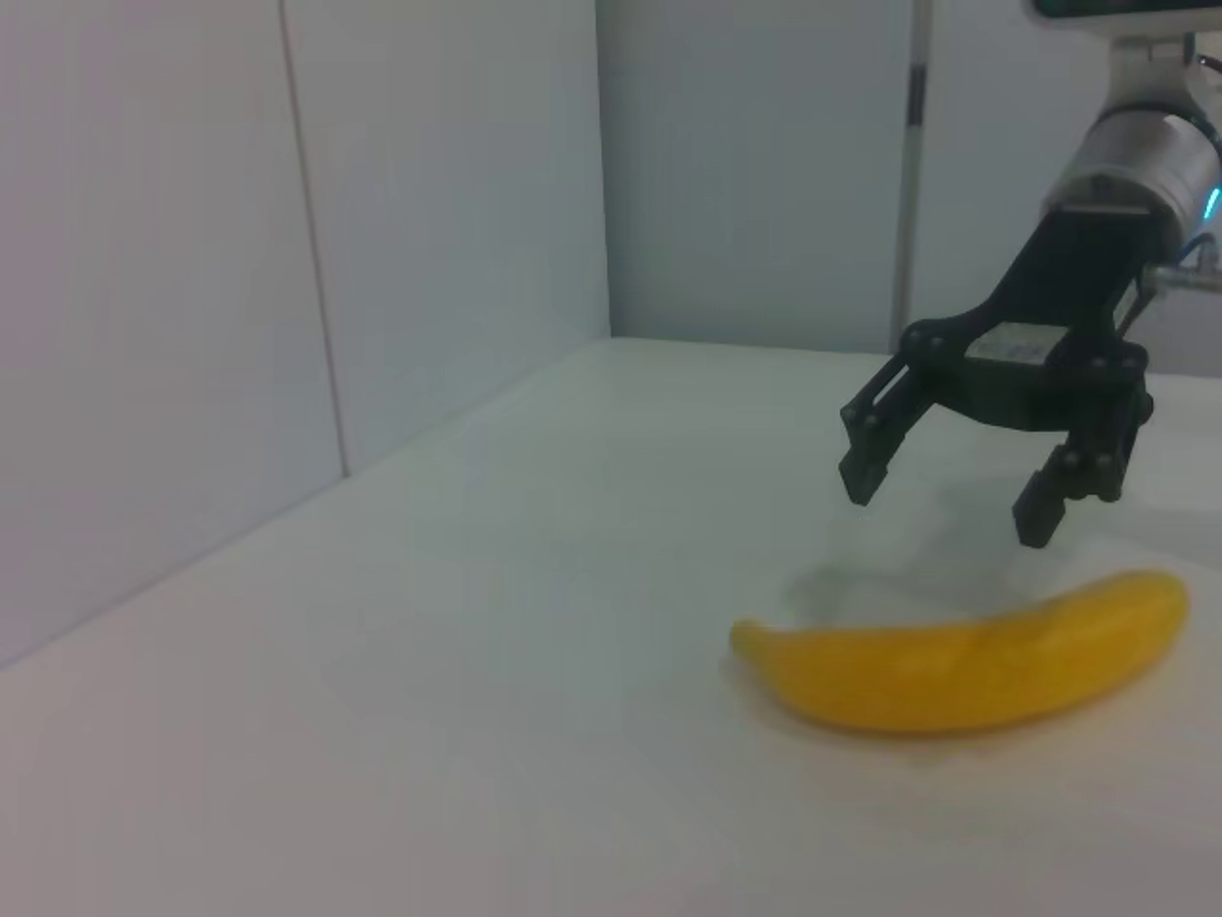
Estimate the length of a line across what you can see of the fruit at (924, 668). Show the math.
Actual size ≈ 15.5 cm
Endpoints: (770, 688), (1177, 636)
Apparent size = √((1177 - 770)² + (688 - 636)²) = 410 px
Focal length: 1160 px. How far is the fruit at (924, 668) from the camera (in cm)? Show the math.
Distance from the camera = focal length · actual size / apparent size = 1160 · 15.5 / 410 = 43.9 cm
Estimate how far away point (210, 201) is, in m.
0.537
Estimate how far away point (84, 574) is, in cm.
50.3
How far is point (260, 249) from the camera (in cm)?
57.0
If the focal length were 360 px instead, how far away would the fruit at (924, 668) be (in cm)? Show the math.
Distance from the camera = focal length · actual size / apparent size = 360 · 15.5 / 410 = 13.6 cm
